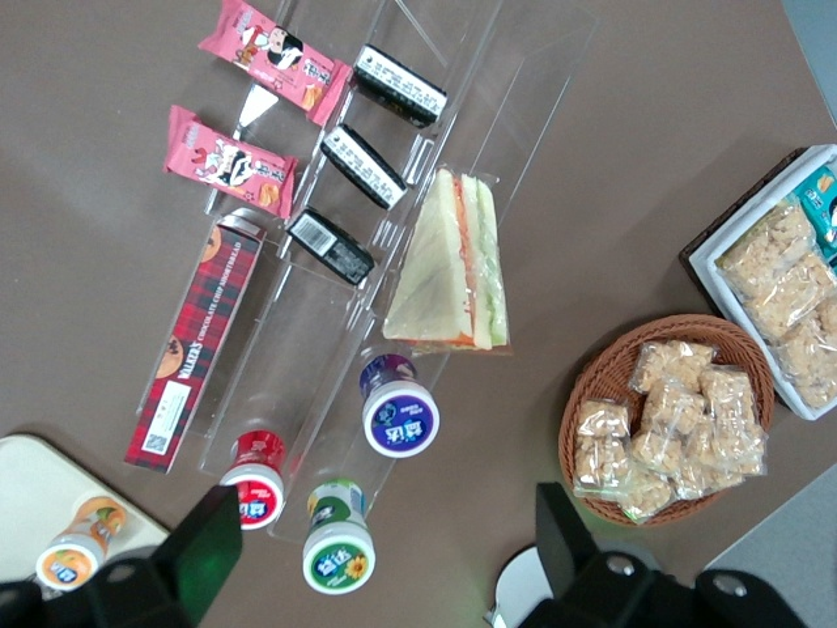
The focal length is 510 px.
**Question:** Are the jaws nearer the red tartan biscuit box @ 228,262 or the sandwich @ 449,300?
**Answer:** sandwich

